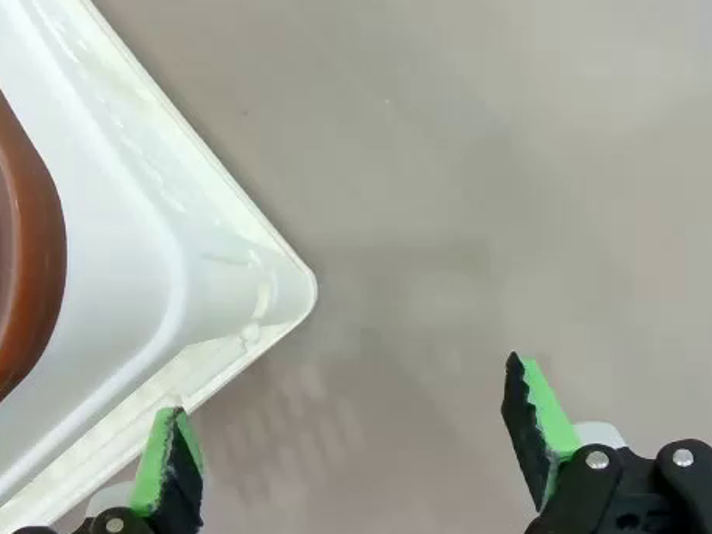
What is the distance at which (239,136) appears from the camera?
10.14 inches

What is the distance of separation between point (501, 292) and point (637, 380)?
7.9 centimetres

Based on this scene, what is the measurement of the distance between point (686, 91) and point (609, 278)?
105 millimetres

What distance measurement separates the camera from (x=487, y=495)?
240 mm

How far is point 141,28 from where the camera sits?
10.45 inches

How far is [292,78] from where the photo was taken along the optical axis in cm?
25.8

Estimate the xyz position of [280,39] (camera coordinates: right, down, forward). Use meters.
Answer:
(-0.036, -0.111, 0.259)

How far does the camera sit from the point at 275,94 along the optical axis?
258 millimetres

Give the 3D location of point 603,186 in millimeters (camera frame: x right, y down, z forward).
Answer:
(115, -36, 243)

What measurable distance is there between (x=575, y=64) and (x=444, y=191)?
0.092 m

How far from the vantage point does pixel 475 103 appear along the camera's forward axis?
25.0 centimetres

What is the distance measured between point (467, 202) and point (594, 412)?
11.3 centimetres

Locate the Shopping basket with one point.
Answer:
(125, 256)

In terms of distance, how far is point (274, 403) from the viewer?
0.819ft

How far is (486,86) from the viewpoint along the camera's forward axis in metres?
0.250
